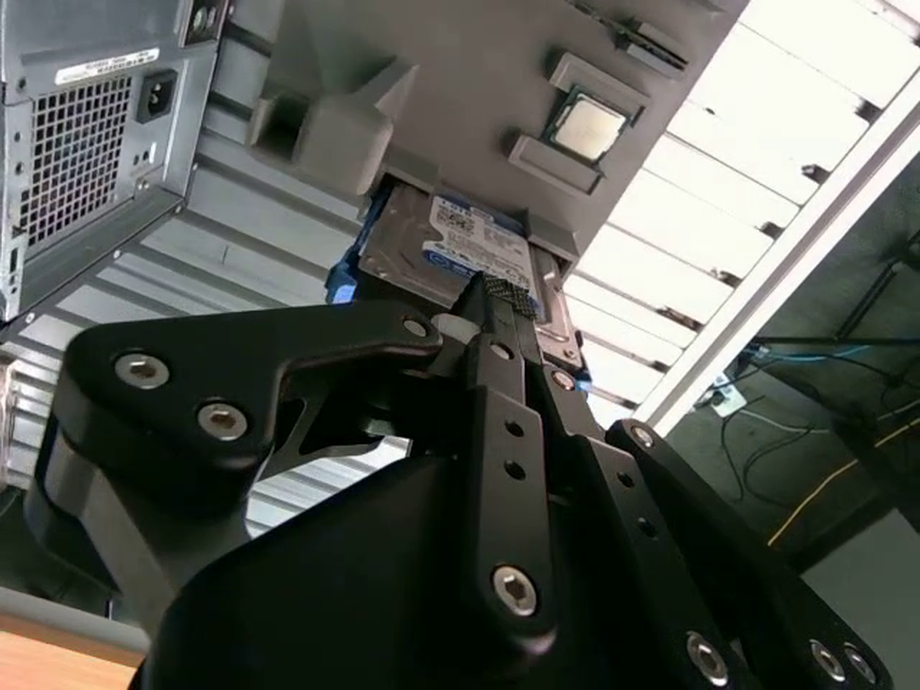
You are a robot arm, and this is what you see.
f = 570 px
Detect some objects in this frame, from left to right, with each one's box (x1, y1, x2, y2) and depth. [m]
metal computer case: [0, 0, 229, 323], 0.257 m
computer processor chip: [549, 93, 628, 162], 0.320 m

